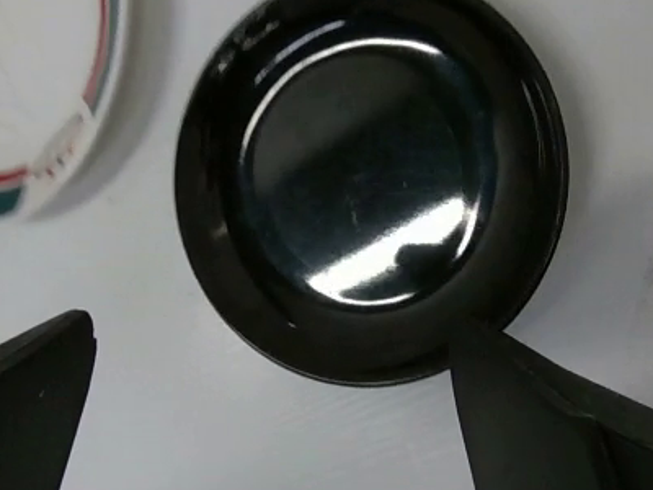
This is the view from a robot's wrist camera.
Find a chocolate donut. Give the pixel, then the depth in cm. chocolate donut not visible
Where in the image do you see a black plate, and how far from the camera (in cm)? (368, 172), 24cm
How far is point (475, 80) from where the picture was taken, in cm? approximately 22cm
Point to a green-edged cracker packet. not in frame
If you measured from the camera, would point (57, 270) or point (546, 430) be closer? point (546, 430)
